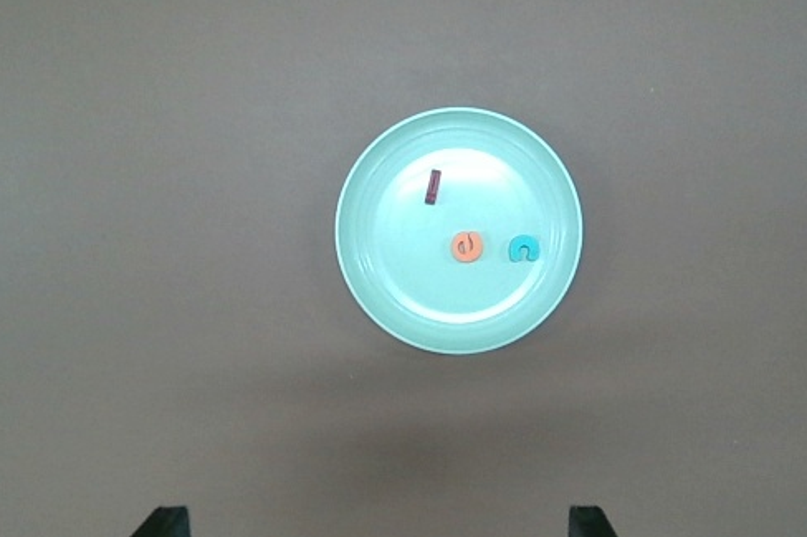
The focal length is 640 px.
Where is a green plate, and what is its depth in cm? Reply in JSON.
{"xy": [506, 189], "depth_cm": 52.8}
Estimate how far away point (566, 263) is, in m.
0.51
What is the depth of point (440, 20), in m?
0.52
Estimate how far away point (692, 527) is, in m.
0.56
